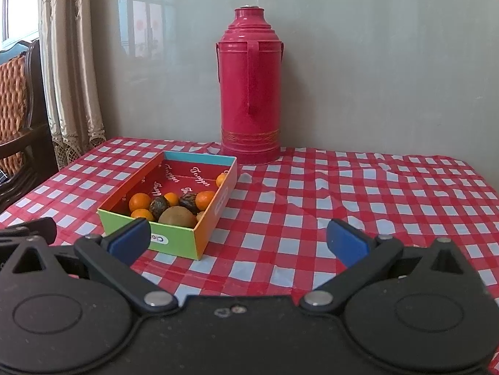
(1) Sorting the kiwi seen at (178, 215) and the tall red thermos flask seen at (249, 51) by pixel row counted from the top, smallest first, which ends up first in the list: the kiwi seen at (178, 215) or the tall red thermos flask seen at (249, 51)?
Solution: The tall red thermos flask
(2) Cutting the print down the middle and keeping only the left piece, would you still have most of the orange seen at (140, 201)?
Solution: Yes
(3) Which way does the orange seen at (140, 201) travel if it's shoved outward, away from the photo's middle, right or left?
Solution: Left
